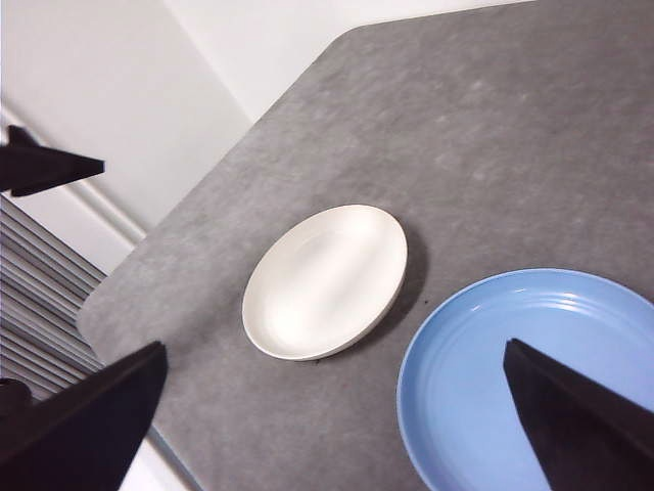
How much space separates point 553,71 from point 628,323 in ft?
1.196

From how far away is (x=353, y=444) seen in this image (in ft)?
1.255

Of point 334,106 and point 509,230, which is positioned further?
point 334,106

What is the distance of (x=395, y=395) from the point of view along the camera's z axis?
392mm

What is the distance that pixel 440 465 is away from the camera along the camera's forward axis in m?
0.328

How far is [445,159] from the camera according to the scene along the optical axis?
56.3 centimetres

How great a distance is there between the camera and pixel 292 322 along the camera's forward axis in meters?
0.491

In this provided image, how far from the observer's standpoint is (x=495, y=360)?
36.5 centimetres

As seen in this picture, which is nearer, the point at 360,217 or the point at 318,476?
the point at 318,476

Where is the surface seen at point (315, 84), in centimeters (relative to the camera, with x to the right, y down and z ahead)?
(-3.8, -30.4, 87.8)

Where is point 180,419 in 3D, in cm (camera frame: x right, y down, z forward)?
(-16.5, 18.8, 49.4)

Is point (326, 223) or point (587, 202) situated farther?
point (326, 223)

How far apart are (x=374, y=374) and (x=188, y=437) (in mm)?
210

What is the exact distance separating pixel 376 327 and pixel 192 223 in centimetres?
43.2

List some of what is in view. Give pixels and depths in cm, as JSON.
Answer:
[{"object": "blue plate", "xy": [465, 378], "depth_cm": 36.6}, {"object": "white plate", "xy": [325, 281], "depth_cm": 51.0}, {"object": "desk", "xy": [491, 134], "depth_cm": 55.1}]

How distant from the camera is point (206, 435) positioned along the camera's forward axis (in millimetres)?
464

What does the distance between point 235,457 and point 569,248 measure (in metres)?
0.357

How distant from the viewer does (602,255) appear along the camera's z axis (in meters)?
0.388
